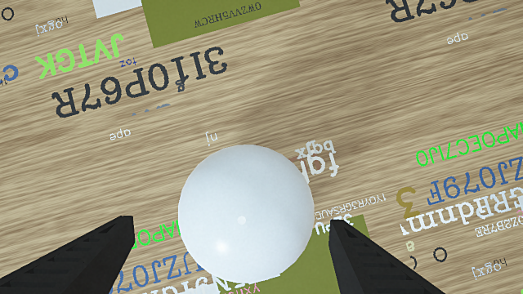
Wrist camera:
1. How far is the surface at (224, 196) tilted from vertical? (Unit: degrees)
67 degrees.
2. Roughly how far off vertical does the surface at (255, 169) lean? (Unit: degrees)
52 degrees.
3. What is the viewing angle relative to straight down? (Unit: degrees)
4 degrees.
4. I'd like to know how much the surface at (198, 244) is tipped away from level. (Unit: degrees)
42 degrees.
